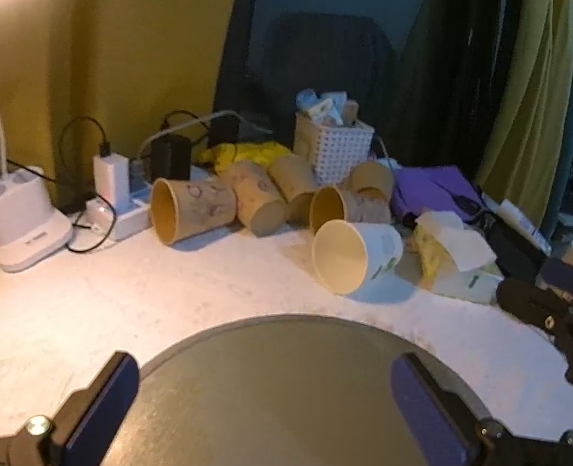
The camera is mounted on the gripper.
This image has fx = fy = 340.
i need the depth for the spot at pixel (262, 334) 267 mm
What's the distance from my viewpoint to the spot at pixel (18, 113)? 266 mm
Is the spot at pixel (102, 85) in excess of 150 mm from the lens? yes
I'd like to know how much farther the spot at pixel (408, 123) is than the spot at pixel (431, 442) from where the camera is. 918 mm
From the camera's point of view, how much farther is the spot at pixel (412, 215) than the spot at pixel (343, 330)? 193 mm
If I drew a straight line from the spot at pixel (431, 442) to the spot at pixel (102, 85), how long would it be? 437 mm
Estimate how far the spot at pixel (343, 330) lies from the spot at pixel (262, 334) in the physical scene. 73 mm
